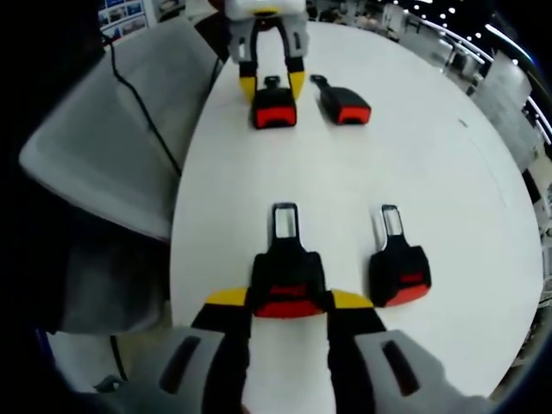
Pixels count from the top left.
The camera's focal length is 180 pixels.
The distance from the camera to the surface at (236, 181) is 17.4 centimeters.
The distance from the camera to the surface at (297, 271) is 11.9 centimeters.
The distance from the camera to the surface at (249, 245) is 14.8 centimeters.
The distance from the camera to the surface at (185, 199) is 16.7 centimeters.
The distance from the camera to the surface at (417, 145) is 19.9 centimeters.
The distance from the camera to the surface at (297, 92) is 20.4 centimeters.
